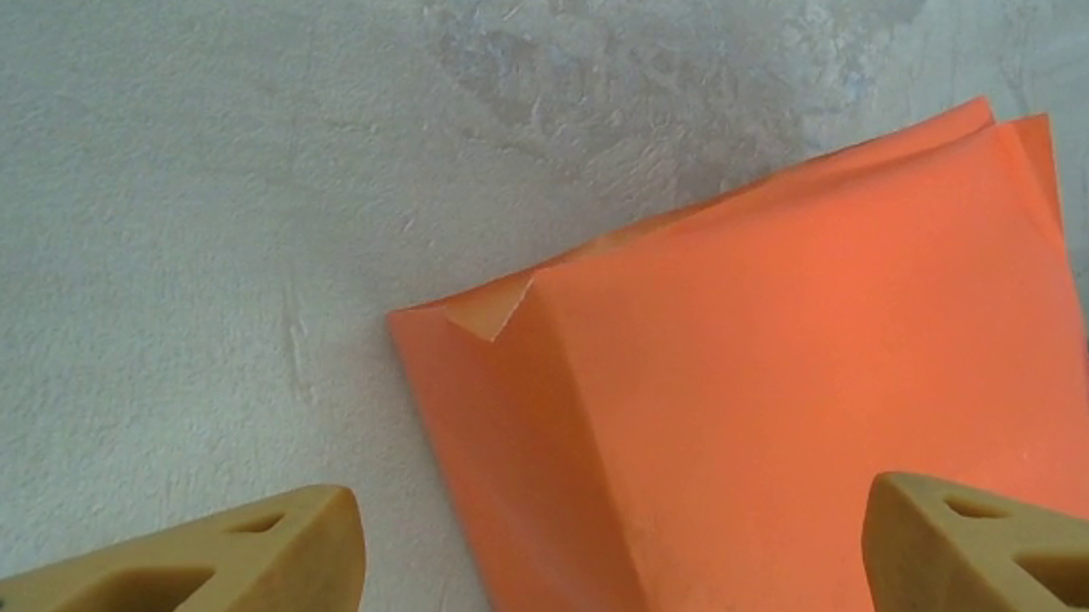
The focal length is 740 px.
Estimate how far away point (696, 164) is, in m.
0.22
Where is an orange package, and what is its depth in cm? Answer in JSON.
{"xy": [666, 411], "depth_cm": 11.2}
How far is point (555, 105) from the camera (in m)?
0.20
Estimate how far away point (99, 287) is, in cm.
13.3
